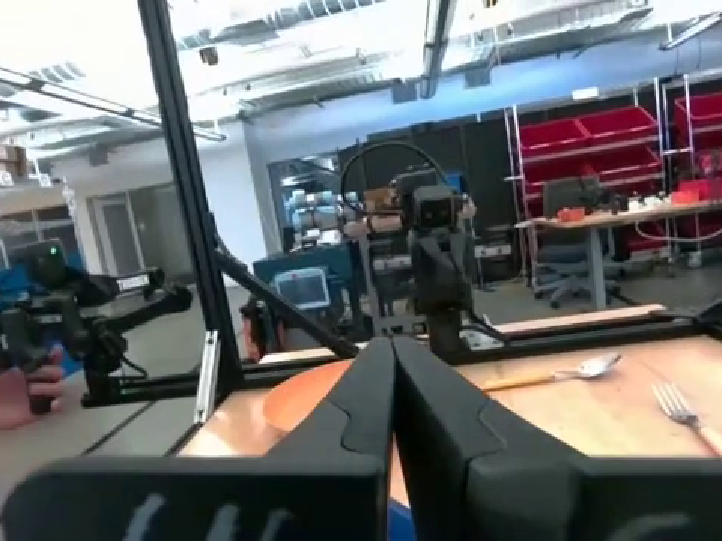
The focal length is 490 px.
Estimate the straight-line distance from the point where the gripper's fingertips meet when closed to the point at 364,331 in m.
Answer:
2.633

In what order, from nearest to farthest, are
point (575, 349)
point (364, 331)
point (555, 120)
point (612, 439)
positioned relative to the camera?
point (612, 439) < point (575, 349) < point (364, 331) < point (555, 120)

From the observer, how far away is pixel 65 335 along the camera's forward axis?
704mm

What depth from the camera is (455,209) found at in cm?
61.3

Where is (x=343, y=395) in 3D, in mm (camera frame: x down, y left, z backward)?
(19, 3, -75)

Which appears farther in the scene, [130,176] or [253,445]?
[130,176]

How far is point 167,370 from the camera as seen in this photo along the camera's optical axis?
82.1 centimetres

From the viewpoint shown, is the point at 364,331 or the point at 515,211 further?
the point at 515,211

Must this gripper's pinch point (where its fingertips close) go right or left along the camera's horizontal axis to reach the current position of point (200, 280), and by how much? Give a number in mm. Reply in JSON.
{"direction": "left", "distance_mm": 257}

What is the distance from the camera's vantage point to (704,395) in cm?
52.3

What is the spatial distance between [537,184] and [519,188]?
13.3cm

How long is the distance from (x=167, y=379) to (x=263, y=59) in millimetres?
3919

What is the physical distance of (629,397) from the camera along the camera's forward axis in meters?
0.547

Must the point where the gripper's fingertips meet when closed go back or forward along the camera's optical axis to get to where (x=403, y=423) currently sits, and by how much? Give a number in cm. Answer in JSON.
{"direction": "back", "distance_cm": 2.3}

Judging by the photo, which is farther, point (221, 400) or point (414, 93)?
point (414, 93)

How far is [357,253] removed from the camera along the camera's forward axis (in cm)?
273.9

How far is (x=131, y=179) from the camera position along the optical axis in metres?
4.419

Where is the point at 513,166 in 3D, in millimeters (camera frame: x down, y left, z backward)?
(-797, -1160, -3765)

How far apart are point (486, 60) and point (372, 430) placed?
4.782 metres

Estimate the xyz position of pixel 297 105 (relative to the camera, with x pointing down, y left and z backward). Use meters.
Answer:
(-1.559, 0.610, -4.594)

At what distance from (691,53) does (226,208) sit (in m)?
4.228

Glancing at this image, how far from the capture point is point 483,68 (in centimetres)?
439.8

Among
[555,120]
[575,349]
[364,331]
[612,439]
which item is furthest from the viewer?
[555,120]

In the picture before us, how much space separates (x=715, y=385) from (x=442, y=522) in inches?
24.16

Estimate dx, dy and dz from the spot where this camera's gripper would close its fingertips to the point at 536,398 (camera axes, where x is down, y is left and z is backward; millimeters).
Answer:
(132, -199, -468)

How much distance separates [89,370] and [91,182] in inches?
169.11

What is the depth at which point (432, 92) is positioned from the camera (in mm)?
4449
